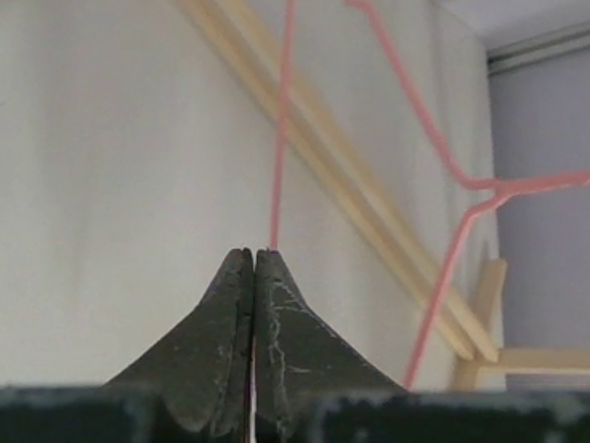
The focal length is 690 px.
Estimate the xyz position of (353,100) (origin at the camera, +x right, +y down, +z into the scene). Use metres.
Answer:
(0.057, -0.119, 0.673)

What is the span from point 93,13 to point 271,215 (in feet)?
0.692

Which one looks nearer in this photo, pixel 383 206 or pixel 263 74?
pixel 263 74

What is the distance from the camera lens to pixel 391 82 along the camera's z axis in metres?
0.735

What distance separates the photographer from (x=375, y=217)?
0.631m

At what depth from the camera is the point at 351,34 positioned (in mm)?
685

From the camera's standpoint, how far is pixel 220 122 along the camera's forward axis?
52.9 cm

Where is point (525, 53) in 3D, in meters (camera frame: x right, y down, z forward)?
(0.309, -0.226, 0.930)

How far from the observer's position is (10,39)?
0.401 m

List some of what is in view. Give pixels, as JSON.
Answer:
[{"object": "hanger", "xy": [286, 82]}]

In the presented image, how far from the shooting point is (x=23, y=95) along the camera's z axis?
403mm

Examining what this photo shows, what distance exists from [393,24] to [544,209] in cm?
32.3

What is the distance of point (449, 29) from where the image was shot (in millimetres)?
856

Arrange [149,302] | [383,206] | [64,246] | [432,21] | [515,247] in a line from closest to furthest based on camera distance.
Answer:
[64,246] < [149,302] < [383,206] < [432,21] < [515,247]

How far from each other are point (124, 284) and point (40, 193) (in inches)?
3.20

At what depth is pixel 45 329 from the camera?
399mm

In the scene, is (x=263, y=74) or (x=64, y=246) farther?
(x=263, y=74)

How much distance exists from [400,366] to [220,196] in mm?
273
